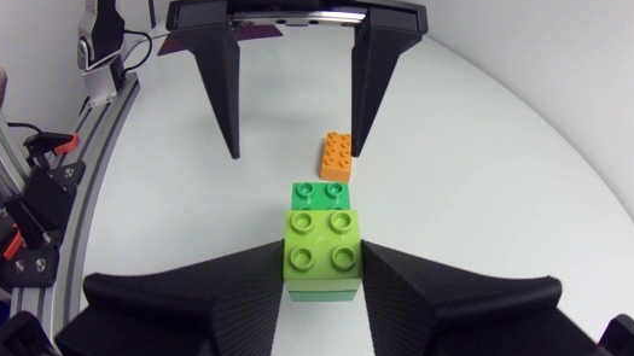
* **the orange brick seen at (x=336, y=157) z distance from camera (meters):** 0.300
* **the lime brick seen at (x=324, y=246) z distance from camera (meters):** 0.116
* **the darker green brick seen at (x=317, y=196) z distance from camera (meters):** 0.147
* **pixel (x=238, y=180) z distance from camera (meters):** 0.294
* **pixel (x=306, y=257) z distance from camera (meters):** 0.113
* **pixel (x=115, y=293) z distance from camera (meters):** 0.038
